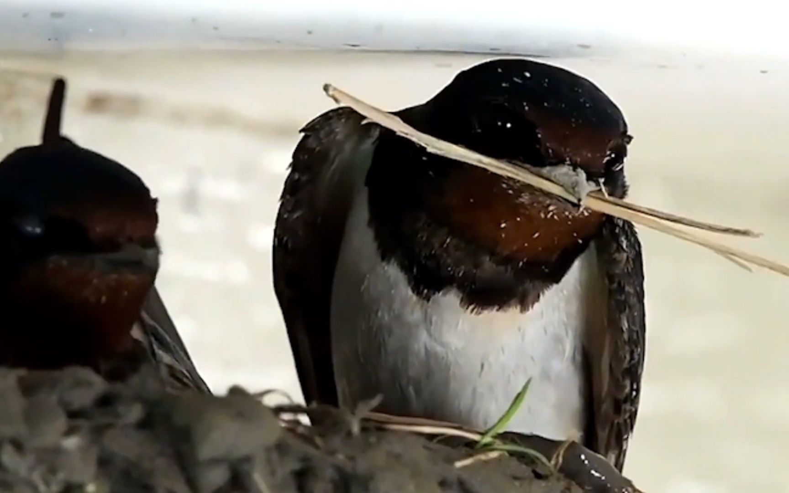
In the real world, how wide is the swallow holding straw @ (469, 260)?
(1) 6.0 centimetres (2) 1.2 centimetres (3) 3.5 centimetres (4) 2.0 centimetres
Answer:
(1) 6.0 centimetres
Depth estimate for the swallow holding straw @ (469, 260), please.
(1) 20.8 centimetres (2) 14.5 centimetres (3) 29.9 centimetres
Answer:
(3) 29.9 centimetres
